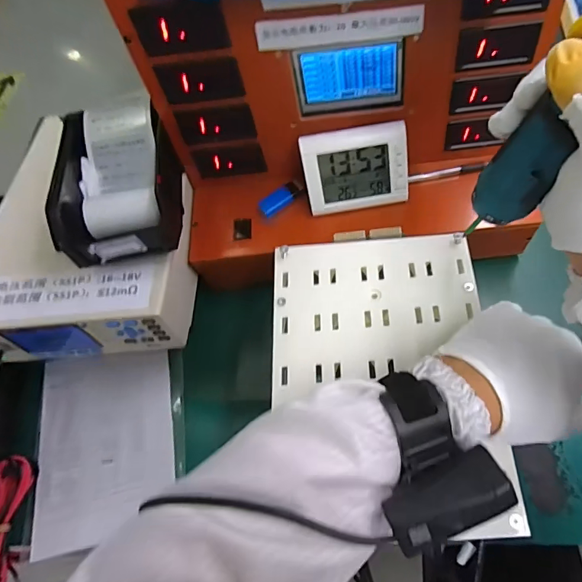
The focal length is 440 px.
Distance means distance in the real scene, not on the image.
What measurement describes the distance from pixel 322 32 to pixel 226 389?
393 millimetres

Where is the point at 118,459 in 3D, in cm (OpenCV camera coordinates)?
(-18.3, 18.1, 51.8)

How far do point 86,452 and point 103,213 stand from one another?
262mm

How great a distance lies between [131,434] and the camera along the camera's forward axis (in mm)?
529

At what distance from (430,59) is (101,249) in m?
0.367

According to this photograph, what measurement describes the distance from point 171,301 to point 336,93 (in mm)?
274

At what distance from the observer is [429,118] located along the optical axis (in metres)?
0.447

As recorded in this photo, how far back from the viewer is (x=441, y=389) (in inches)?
10.78

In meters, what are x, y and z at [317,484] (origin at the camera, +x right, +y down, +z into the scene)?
(0.016, 0.108, 0.253)

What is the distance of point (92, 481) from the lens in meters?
0.509

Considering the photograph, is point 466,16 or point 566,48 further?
point 466,16

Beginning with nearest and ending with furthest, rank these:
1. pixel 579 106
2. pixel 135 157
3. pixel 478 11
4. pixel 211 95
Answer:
pixel 579 106 < pixel 478 11 < pixel 211 95 < pixel 135 157

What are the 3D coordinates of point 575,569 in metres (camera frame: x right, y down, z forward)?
(0.334, 0.326, 0.495)

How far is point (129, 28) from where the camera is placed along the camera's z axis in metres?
0.392

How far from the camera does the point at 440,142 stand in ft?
1.556

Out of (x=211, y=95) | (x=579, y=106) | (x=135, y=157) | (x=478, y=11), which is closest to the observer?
(x=579, y=106)

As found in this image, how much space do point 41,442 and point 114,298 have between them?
208mm

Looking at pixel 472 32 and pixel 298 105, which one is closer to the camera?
pixel 472 32

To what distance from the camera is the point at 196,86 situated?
1.429 ft

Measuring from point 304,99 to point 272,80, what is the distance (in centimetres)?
4.0

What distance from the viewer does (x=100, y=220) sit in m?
0.471

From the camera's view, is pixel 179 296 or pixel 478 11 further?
pixel 179 296

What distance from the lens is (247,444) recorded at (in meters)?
0.288
